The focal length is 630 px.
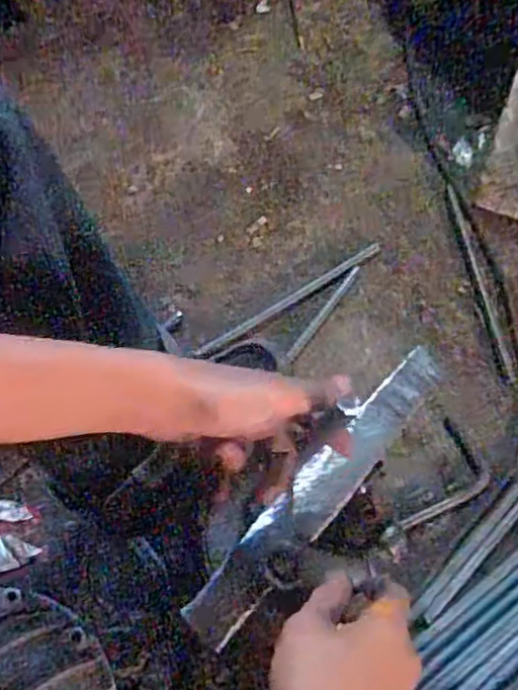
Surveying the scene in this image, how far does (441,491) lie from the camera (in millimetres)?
855

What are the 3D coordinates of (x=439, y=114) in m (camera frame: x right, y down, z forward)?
(0.309, -0.390, 1.114)

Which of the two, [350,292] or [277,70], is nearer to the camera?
[350,292]

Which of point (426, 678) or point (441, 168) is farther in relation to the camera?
point (441, 168)

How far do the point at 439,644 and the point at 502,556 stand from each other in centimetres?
14.9

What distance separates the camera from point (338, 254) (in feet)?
3.301

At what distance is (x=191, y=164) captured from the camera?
1.088 meters

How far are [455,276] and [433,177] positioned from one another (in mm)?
193

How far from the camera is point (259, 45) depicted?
1.179 metres

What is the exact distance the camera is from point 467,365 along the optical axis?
3.079ft

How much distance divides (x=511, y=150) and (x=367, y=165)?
226 mm

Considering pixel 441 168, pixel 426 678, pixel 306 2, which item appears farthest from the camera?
pixel 306 2

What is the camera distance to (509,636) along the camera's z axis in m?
0.762

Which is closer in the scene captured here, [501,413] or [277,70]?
[501,413]

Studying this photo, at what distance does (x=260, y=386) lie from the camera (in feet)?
1.184

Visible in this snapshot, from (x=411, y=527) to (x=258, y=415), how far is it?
54.5cm

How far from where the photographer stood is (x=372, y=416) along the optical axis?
0.528m

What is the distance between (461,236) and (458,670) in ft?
2.066

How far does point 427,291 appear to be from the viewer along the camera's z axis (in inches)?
38.42

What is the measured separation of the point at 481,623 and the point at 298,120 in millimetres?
844

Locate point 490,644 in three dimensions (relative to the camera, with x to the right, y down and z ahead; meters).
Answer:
(0.286, 0.371, 0.756)

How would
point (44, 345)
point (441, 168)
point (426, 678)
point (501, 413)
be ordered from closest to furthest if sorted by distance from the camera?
point (44, 345), point (426, 678), point (501, 413), point (441, 168)

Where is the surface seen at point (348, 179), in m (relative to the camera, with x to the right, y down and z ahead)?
(0.151, -0.276, 1.088)
